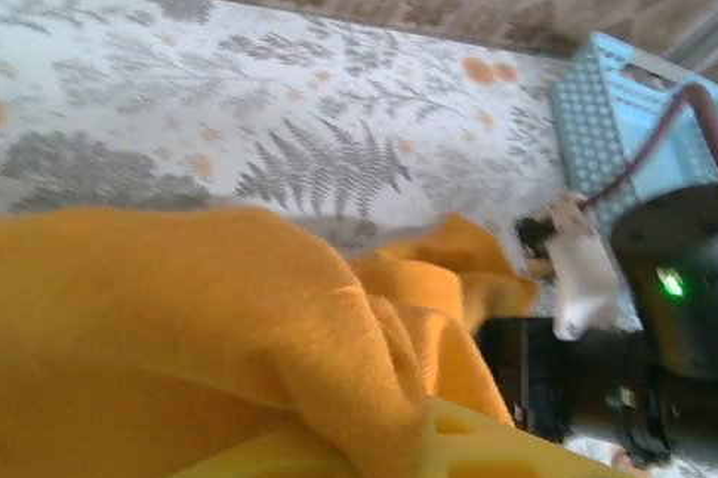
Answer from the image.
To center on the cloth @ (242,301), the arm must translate left.
